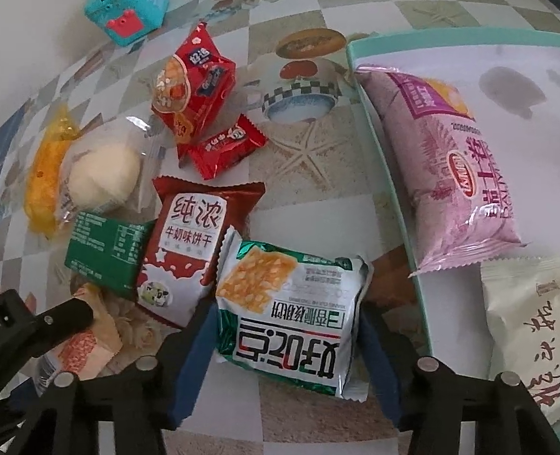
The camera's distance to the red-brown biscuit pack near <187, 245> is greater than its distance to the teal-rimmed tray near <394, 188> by 2.3 centimeters.
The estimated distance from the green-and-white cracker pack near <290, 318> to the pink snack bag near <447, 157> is 8.6 centimeters.
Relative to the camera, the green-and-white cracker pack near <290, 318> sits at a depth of 11.2 centimeters.
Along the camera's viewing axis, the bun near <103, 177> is 16.4 centimeters out.
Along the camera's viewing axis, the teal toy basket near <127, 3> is 22.9 centimeters out.
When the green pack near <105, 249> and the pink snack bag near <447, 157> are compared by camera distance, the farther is the green pack.
